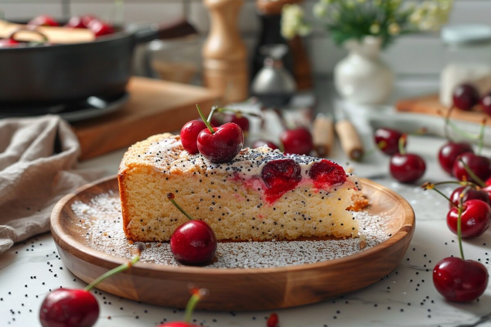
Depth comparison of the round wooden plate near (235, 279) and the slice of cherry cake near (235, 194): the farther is the slice of cherry cake.
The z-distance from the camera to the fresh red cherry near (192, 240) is 460 mm.
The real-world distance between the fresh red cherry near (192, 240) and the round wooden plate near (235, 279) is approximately 38 mm.
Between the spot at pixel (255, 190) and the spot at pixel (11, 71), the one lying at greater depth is the spot at pixel (11, 71).
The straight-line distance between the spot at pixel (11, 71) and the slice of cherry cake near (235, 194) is 211 mm.
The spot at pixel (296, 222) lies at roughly 510 mm from the camera.
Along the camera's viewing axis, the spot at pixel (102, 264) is 451 mm out.
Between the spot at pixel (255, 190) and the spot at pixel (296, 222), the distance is 31 mm.
